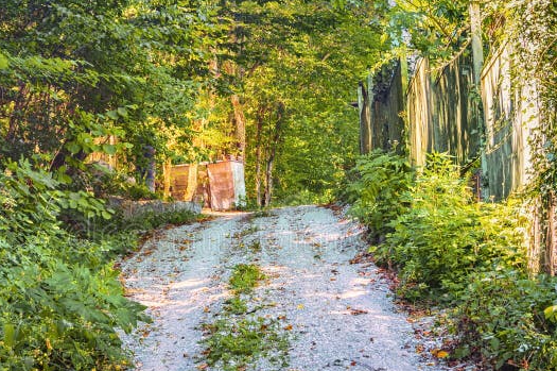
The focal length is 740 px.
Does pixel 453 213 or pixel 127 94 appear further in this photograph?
pixel 127 94

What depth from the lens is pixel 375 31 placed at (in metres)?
18.1

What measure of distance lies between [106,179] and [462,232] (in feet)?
33.1

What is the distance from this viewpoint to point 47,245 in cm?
759

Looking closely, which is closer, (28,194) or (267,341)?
(28,194)

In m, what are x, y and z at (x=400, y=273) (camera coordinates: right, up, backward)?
(1.64, -1.19, -10.01)

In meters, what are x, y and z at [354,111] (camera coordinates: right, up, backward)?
(3.23, 3.15, -31.83)

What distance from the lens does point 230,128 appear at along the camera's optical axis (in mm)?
31224

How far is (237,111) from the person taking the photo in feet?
96.0

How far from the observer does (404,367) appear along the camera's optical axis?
21.7 ft

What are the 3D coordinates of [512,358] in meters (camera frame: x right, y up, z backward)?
(1.82, -1.35, -5.79)

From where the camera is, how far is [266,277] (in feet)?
36.0

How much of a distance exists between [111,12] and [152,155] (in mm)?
6974

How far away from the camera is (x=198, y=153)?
63.3ft

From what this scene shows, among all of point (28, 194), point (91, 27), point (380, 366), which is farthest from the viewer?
point (91, 27)

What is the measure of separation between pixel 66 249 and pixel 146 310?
1497mm

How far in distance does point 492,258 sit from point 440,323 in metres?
0.87

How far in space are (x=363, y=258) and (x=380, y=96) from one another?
27.5 ft

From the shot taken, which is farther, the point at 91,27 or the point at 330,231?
the point at 330,231

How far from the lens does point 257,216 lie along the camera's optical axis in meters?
19.1

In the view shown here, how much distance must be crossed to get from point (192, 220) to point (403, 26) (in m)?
10.5

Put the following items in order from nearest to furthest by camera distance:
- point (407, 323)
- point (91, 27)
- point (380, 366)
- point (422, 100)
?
point (380, 366) < point (407, 323) < point (91, 27) < point (422, 100)

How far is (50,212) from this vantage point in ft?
19.9
